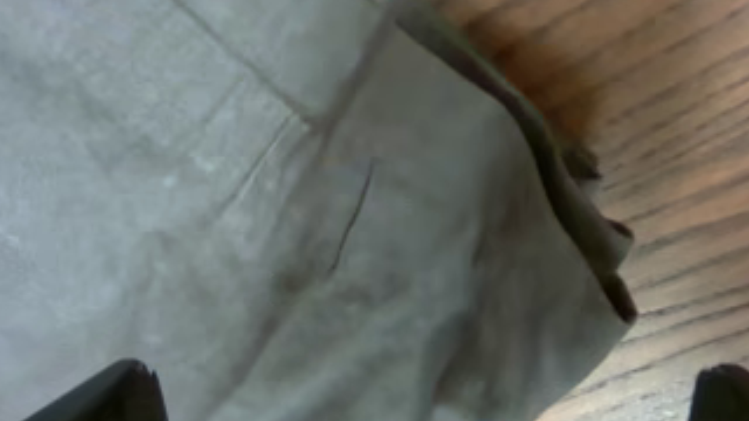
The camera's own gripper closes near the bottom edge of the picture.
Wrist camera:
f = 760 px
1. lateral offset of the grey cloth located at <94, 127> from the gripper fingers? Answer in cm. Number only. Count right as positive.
-8.6
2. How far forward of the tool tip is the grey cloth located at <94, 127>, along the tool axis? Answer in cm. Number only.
10.6
